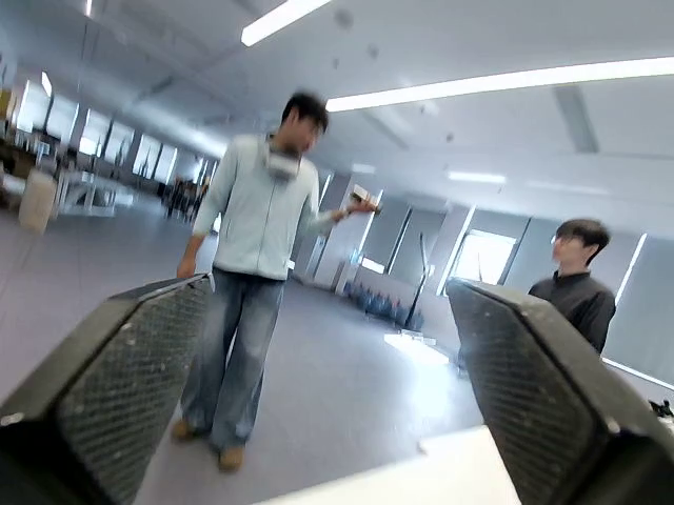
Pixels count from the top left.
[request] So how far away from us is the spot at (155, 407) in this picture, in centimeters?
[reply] 7.5 cm
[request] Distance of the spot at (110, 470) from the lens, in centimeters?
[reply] 6.3 cm
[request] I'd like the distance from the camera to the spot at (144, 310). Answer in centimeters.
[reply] 6.9 cm
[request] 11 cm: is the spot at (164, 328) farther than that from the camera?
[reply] No
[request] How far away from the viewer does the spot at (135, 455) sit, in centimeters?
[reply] 6.9 cm
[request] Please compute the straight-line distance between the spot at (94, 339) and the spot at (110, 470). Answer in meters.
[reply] 0.027 m
